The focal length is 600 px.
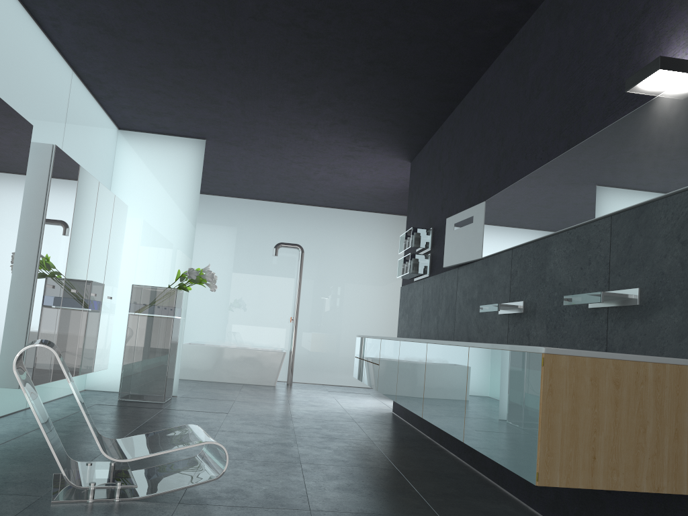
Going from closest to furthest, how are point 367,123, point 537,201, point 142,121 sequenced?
point 537,201 → point 367,123 → point 142,121

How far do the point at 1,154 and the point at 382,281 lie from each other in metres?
9.15

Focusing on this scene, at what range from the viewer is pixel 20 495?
3.41 m

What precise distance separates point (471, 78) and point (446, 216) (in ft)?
5.08

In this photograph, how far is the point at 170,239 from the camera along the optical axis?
865 cm

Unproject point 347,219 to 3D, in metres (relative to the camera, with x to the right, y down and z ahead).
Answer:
(0.08, -1.12, 12.90)

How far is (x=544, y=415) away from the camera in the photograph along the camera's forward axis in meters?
2.42

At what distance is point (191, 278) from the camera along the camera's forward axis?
7.57m

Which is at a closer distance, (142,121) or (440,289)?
(440,289)

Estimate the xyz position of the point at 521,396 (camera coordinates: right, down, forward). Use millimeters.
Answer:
(777, 549, 2615)

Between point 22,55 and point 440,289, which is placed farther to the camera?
point 440,289

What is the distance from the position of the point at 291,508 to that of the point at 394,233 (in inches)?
384

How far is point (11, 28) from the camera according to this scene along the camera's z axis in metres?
5.23

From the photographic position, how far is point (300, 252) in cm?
1195

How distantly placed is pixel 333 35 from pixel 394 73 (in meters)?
0.92

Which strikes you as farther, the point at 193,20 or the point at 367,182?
the point at 367,182

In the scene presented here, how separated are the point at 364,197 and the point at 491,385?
8.96 m

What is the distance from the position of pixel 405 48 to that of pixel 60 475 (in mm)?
4530

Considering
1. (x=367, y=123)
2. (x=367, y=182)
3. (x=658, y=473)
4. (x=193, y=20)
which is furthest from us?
(x=367, y=182)

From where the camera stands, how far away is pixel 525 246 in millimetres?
4522

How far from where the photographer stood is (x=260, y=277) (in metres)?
12.6

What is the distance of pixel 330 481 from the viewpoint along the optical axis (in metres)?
4.34

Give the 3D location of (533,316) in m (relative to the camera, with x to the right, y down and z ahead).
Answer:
(1.35, 0.32, 4.26)
